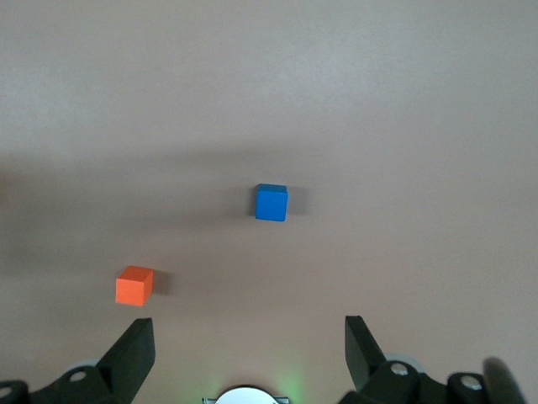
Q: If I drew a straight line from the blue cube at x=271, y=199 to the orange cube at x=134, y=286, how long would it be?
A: about 29.2 centimeters
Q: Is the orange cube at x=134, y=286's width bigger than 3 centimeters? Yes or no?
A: yes
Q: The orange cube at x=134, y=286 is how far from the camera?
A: about 57.4 centimeters
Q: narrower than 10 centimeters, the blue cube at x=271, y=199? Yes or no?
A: yes
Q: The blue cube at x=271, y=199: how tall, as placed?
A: about 4.9 centimeters
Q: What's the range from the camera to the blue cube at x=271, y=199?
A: about 52.8 centimeters
